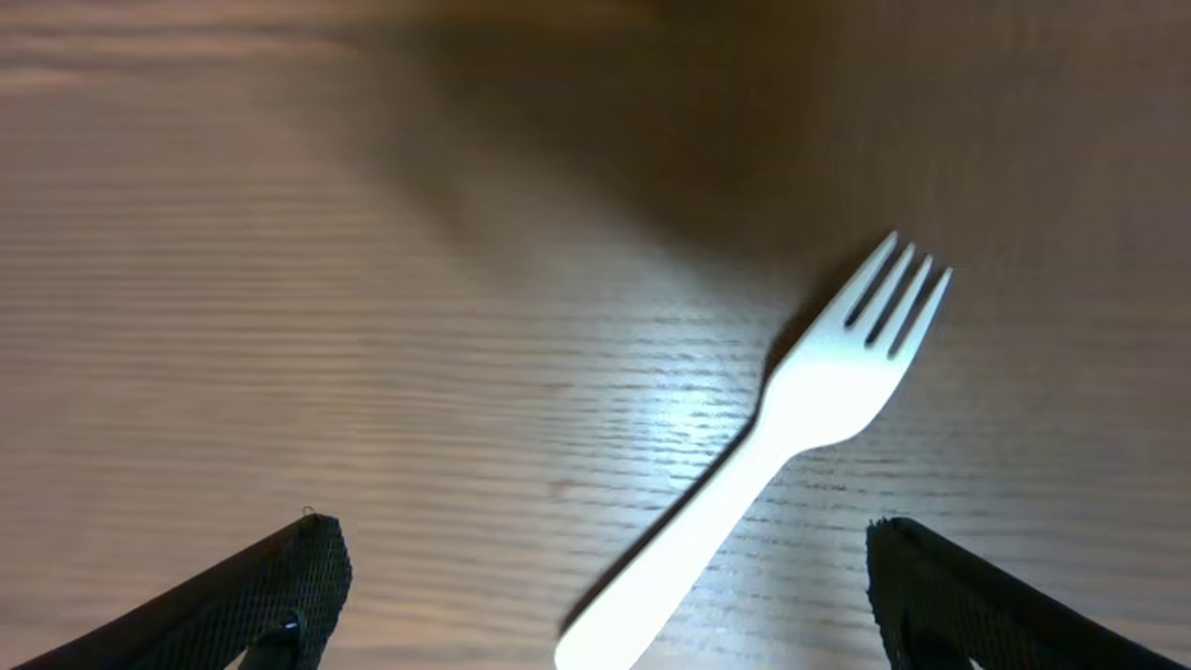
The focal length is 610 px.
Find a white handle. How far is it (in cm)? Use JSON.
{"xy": [605, 641], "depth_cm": 18.8}
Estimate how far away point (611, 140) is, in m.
0.144
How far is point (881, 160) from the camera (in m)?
0.135
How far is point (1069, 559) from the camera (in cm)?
15.6
